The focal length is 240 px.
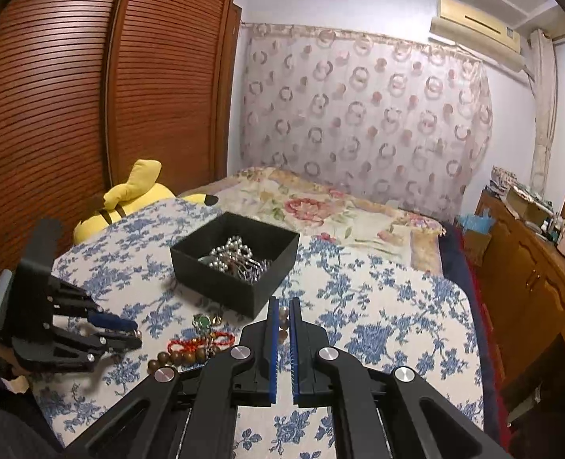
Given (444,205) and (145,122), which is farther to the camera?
(444,205)

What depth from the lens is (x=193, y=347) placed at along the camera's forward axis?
0.735ft

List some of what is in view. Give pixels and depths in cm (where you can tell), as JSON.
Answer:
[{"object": "yellow plush toy", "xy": [135, 199], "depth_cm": 70.2}, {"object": "floral cover", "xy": [317, 211], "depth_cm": 125.9}, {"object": "wooden sideboard", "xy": [534, 271]}]

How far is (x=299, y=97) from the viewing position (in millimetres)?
1975

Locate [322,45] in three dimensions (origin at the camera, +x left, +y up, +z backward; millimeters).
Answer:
(-349, 1641, -1683)

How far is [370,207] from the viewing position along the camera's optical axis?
136.9 centimetres

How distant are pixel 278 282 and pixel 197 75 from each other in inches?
49.39

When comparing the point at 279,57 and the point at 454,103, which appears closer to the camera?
the point at 454,103

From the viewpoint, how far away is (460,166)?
162.1 centimetres

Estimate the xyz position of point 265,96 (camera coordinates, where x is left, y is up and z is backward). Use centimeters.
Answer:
(16.2, 127.5, -207.7)

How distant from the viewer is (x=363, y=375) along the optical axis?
65mm

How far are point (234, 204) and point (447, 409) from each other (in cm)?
114.6

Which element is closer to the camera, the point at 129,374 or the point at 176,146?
the point at 129,374

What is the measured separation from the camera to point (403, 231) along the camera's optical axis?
115.4 centimetres

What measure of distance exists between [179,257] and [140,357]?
132mm

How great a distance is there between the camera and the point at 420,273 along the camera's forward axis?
1.224ft

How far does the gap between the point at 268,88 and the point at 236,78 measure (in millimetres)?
359

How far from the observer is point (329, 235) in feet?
3.41
